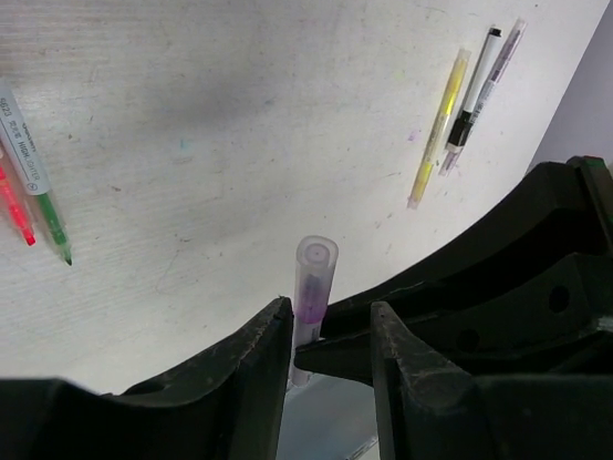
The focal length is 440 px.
How much do the fingers need to go left or right to get in line with the red pen?
Answer:
Roughly 13.4 cm left.
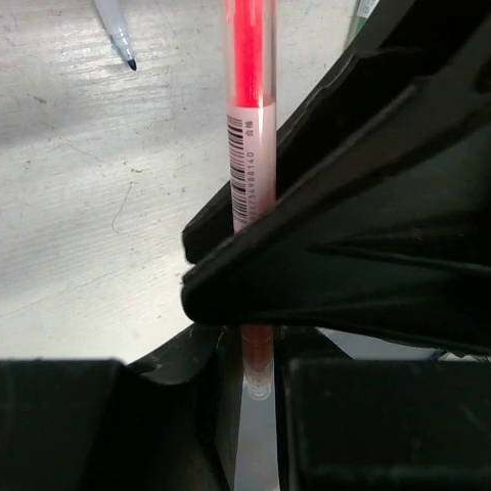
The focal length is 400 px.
How much do the fingers need to go left or right to get in line with the white pen?
Answer:
Roughly 6.6 cm left.
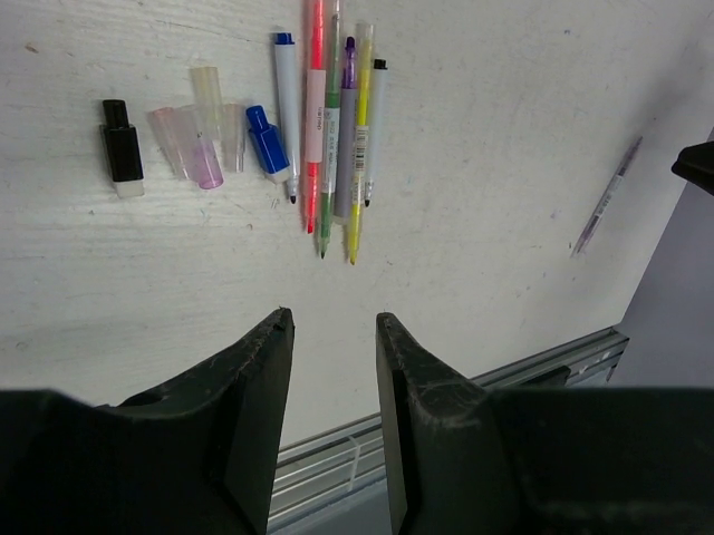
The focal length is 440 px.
How much do the fingers need to go left or right to get in line with the white pen near x=286, y=61?
Answer:
Roughly 2.6 cm left.
